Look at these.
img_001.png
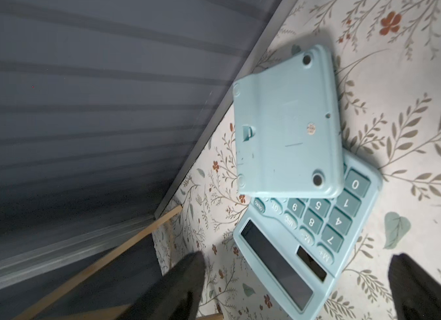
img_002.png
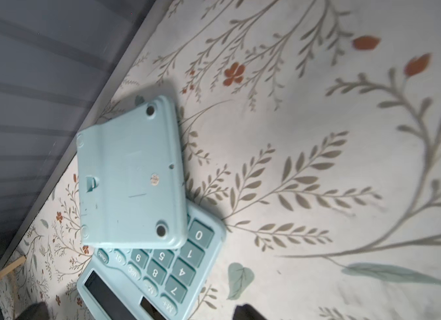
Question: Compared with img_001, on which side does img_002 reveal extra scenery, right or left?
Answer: Right

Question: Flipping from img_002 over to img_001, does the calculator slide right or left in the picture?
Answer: Right

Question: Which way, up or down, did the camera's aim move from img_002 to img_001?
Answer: Down

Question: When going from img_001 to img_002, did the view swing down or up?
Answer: Up

